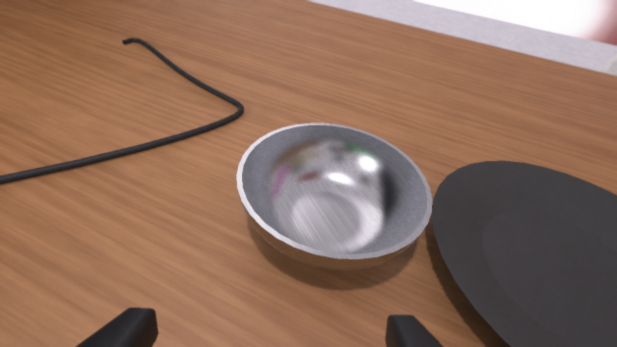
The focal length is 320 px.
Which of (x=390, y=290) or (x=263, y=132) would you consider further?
(x=263, y=132)

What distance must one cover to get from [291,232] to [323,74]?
10.26 inches

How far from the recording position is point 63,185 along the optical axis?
227 mm

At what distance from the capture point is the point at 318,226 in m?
0.22

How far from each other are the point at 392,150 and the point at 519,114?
0.840 ft

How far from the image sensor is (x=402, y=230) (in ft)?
0.67

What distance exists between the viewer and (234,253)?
7.94 inches

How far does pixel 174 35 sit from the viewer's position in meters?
0.45

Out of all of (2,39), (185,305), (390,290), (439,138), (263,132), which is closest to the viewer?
(185,305)

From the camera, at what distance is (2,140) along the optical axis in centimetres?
25.4

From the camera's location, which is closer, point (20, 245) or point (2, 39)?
point (20, 245)

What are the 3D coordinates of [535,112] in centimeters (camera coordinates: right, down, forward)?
(28.2, -7.6, 40.2)

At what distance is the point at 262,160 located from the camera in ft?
0.75

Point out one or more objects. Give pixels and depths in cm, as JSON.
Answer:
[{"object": "plate", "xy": [531, 252], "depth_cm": 22.5}, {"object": "bowl", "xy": [333, 196], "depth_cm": 24.4}]

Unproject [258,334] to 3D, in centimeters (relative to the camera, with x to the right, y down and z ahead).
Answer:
(-2.6, 8.3, 16.7)

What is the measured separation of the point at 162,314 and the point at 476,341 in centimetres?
17.0

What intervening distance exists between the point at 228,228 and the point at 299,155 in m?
0.08

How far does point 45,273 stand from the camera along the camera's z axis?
0.18 meters
